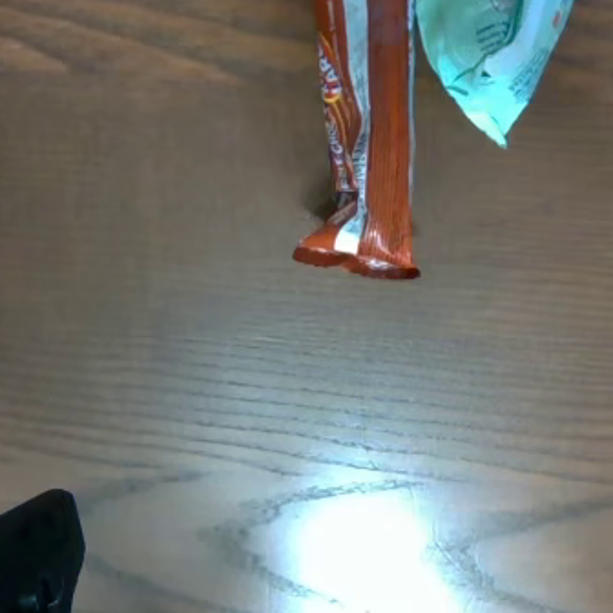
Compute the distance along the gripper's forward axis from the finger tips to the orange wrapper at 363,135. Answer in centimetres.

16.3 centimetres

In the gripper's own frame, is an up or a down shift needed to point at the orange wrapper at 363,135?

up

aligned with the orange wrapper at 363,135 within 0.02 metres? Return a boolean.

false

